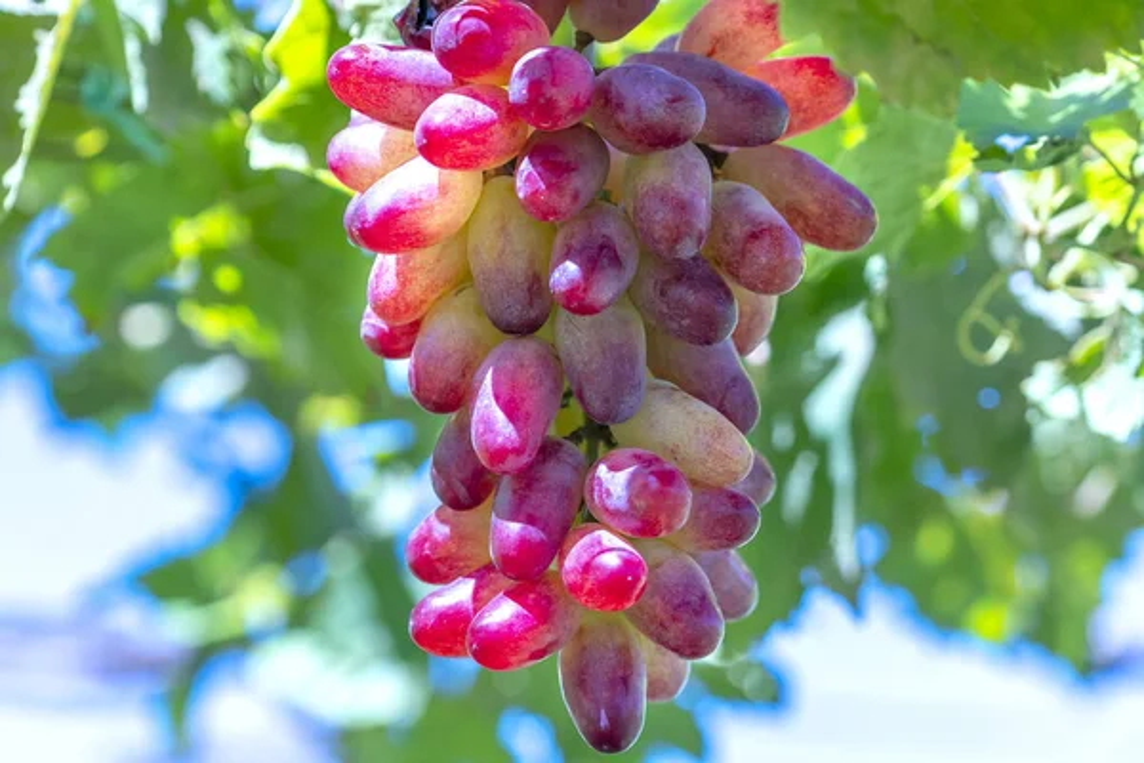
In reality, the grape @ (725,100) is 1.6 centimetres wide.
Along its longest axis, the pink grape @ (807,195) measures 3.3 centimetres.
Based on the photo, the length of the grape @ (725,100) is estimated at 3.2 centimetres.
